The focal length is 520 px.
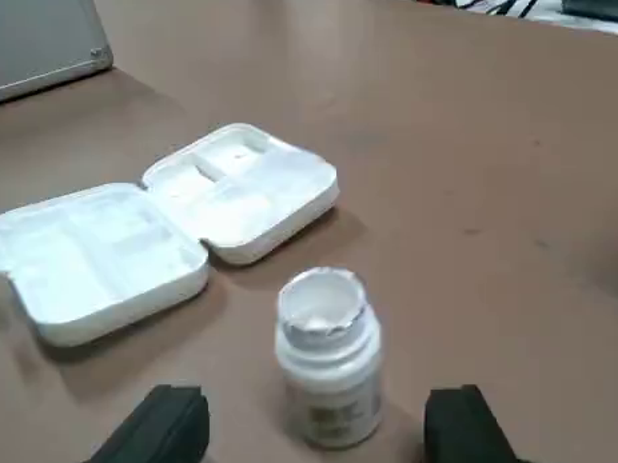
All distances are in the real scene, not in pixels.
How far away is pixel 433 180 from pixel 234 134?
127 millimetres

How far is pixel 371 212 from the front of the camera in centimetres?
27.8

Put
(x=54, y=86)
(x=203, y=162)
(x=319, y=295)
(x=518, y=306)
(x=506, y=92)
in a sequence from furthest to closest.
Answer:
(x=54, y=86), (x=506, y=92), (x=203, y=162), (x=518, y=306), (x=319, y=295)

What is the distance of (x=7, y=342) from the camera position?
0.235 metres

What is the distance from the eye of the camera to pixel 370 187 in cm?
29.8

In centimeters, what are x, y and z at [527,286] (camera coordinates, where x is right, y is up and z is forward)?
(9.5, -2.4, 21.8)

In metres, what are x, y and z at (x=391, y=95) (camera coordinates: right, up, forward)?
(0.065, 0.107, 0.402)

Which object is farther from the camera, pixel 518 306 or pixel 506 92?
pixel 506 92

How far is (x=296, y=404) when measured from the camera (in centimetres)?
16.1

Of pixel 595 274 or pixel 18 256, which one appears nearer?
pixel 595 274

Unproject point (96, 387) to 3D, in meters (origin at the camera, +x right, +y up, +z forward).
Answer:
(-0.082, -0.061, 0.207)

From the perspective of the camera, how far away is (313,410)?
0.518 ft

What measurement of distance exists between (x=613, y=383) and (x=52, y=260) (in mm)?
242

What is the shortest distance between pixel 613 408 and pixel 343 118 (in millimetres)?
268

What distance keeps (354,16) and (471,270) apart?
45.1 centimetres

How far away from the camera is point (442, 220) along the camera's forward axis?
0.866ft

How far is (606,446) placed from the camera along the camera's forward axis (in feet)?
0.513

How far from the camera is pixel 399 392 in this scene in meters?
0.184

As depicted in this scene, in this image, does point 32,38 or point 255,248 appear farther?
point 32,38

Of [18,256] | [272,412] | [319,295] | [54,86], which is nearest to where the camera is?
[319,295]

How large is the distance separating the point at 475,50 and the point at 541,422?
38.2 centimetres

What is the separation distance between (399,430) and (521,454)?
0.040m

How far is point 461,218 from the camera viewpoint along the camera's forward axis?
26.3 centimetres
